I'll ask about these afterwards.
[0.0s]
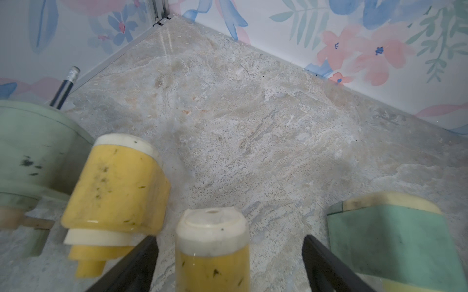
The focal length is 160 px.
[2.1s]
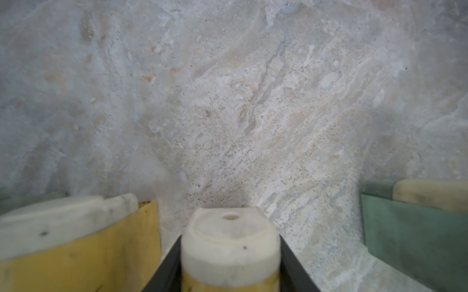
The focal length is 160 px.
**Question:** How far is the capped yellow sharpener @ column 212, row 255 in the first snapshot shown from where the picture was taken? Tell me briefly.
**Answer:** Maybe 0.089m.

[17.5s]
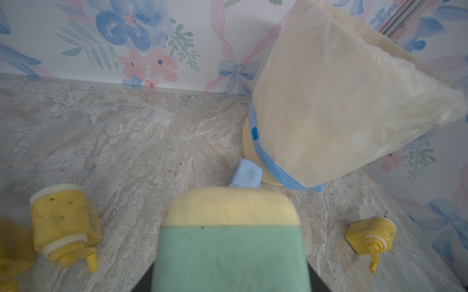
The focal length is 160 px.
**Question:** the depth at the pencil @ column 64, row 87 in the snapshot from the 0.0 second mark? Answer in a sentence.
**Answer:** It's about 0.156m away.

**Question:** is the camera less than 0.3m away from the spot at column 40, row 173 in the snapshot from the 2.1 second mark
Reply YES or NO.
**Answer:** YES

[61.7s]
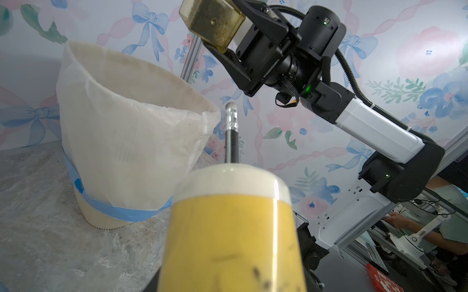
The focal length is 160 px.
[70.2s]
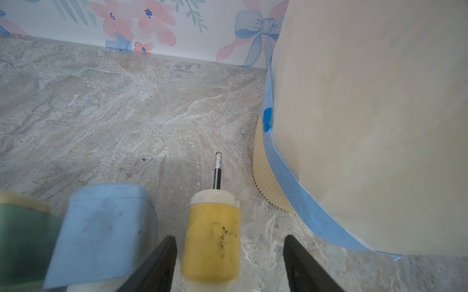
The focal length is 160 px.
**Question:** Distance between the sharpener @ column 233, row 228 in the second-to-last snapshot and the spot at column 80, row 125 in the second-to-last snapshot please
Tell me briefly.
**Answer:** 0.302m or so.

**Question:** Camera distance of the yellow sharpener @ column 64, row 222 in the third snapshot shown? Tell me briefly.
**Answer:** 0.181m or so.

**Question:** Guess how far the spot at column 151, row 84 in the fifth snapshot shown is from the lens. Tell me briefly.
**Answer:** Roughly 0.299m from the viewpoint.

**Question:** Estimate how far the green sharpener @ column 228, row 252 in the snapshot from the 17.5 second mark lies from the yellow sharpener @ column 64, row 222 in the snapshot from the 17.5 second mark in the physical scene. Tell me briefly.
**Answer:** Best guess: 0.228m.

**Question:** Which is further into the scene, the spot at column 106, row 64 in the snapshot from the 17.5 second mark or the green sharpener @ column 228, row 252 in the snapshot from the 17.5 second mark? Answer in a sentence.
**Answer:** It would be the spot at column 106, row 64 in the snapshot from the 17.5 second mark.

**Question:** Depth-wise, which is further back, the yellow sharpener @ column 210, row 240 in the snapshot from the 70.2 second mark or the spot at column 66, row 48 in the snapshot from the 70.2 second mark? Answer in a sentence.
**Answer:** The more distant is the spot at column 66, row 48 in the snapshot from the 70.2 second mark.

